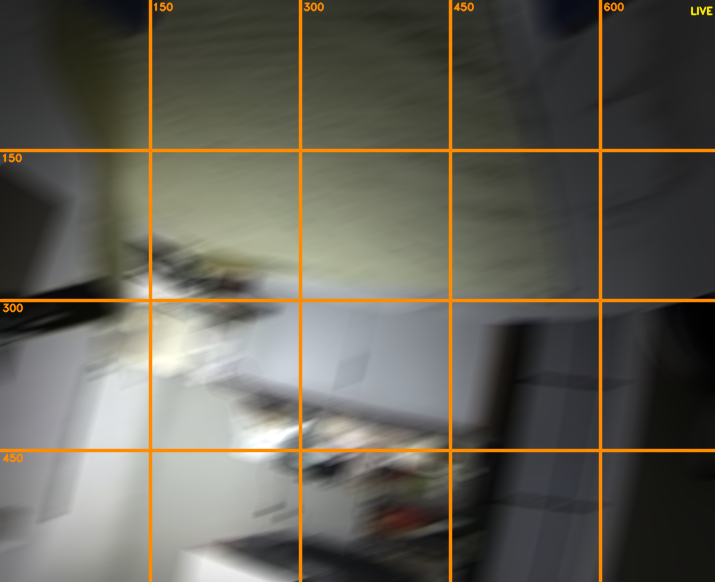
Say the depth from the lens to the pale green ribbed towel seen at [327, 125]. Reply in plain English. About 24 centimetres from the camera.
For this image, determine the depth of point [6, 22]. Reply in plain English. I'd estimate 21 centimetres.
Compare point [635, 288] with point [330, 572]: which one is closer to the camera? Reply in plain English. Point [635, 288] is the nearer one.
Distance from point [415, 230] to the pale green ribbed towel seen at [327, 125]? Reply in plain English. Looks like 11 centimetres.
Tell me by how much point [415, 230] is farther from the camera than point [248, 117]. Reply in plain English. Depth difference is 9 centimetres.
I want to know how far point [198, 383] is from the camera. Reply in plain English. 284 centimetres, roughly.
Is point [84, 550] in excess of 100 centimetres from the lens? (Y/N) Y
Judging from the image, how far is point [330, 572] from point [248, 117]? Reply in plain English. That's roughly 219 centimetres.
